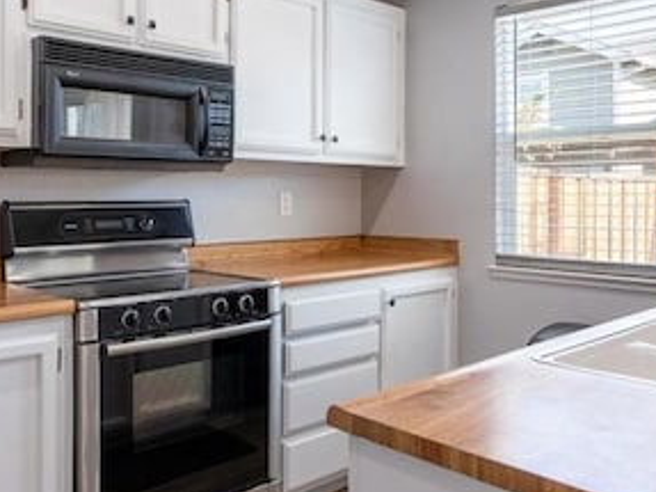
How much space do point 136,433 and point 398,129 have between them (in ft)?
6.65

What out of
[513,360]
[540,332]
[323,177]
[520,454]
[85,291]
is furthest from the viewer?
[323,177]

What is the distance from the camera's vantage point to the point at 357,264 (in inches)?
120

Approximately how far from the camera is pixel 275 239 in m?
3.32

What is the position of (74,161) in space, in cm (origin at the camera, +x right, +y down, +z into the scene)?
(-91, -30, 237)

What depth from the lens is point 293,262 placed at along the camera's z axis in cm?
319

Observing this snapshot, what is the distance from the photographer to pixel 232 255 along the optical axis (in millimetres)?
3094

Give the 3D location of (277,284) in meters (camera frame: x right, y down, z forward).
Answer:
(-0.19, 0.13, 2.47)

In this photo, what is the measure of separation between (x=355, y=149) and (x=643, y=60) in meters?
1.25

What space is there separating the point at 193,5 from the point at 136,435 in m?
1.54

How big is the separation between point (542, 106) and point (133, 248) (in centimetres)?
186

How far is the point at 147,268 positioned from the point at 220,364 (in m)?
0.60

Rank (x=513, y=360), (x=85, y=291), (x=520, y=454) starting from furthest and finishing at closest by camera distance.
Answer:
(x=85, y=291), (x=513, y=360), (x=520, y=454)

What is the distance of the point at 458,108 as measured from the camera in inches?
130

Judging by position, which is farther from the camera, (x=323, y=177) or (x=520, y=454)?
(x=323, y=177)

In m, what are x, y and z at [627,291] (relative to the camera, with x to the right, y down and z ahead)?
(1.18, 0.17, 2.82)

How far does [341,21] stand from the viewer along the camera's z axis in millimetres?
3121

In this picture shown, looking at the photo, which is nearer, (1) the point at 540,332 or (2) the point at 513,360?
(2) the point at 513,360

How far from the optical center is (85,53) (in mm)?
2208

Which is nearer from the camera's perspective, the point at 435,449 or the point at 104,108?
the point at 435,449

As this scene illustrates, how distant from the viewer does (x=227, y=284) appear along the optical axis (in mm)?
2336

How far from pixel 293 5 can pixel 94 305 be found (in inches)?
63.8

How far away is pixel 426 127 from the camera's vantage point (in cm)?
343
